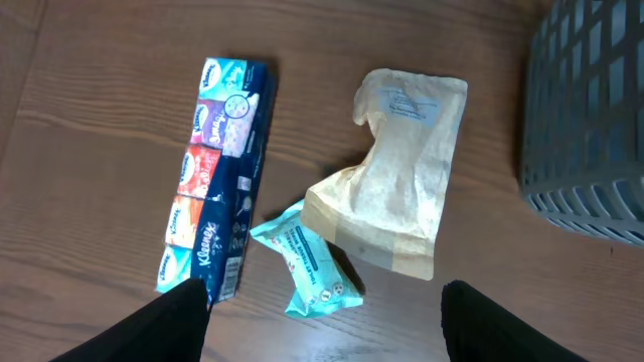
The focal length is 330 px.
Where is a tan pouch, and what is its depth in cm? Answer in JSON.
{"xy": [396, 172], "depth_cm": 34.5}
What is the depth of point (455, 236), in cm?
36.2
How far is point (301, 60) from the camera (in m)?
0.416
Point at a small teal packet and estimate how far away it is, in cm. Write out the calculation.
Location: (306, 263)
Endpoints: (276, 217), (332, 312)
Size in pixels = sqrt((332 - 276)^2 + (312 - 217)^2) = 110 px
True size ≈ 11.6 cm
Distance = focal length * true size / size in pixels = 330 * 11.6 / 110 = 34.8 cm
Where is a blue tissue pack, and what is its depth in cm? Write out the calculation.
Location: (217, 181)
Endpoints: (180, 172), (257, 188)
Size in pixels = sqrt((257 - 180)^2 + (188 - 172)^2) = 79 px
True size ≈ 8.6 cm
Distance = focal length * true size / size in pixels = 330 * 8.6 / 79 = 35.9 cm
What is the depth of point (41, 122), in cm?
46.1
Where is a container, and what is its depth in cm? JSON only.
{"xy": [590, 131], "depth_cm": 20.6}
